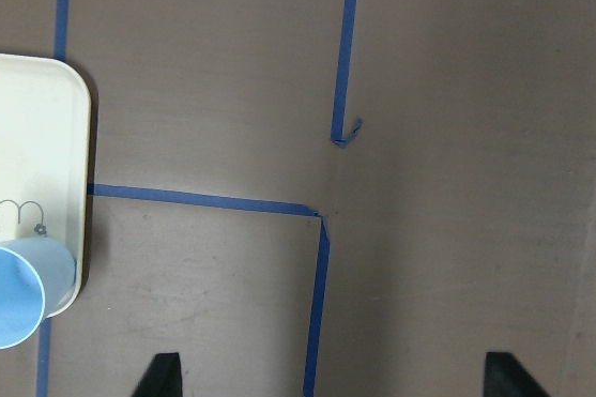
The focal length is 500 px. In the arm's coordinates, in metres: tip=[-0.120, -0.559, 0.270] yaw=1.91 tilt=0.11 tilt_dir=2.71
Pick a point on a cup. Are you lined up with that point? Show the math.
Cup: at (12, 283)
Where the gripper would land: (290, 239)
Error right in the image ≈ -0.240 m
Error up in the image ≈ -0.031 m
Image right, in the arm's axes = (cos(yaw), sin(yaw)) = (cos(1.91), sin(1.91)) = (-0.333, 0.943)
Image up, in the arm's axes = (-sin(yaw), cos(yaw)) = (-0.943, -0.333)
Move = error right * image right + error up * image up = -0.240 * (-0.333, 0.943) + (-0.031) * (-0.943, -0.333) = (0.109, -0.216) m
Goal = tip + move = (-0.120, -0.559) + (0.109, -0.216) = (-0.011, -0.775) m
Distance to move = sqrt(0.109^2 + (-0.216)^2) = 0.242 m
Lined up (within 0.02 m)? 0.242 >= 0.02, so no
